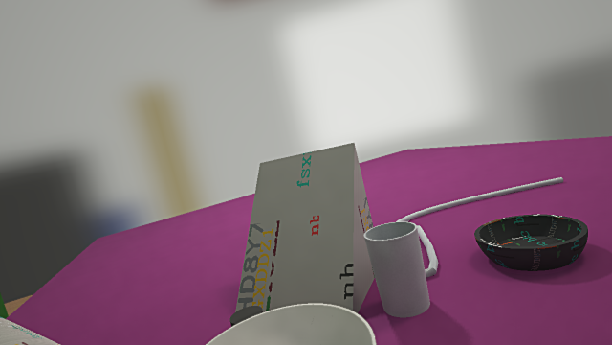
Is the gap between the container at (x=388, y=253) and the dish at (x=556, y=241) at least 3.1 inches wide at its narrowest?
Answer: No.
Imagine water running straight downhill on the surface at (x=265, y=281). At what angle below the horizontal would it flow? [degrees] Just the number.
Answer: 49
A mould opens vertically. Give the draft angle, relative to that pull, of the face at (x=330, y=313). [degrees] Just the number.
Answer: 3
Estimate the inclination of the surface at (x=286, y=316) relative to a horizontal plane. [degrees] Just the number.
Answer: 86
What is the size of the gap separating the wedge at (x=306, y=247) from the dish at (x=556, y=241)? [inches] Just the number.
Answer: 3.0
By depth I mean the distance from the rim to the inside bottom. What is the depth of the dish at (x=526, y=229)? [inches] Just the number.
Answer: 0.6
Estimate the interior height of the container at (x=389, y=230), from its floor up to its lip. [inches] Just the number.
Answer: 1.9
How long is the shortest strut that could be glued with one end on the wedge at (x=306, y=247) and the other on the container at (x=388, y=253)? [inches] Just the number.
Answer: 0.6
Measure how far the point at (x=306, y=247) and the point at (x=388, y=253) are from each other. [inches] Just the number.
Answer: 2.9
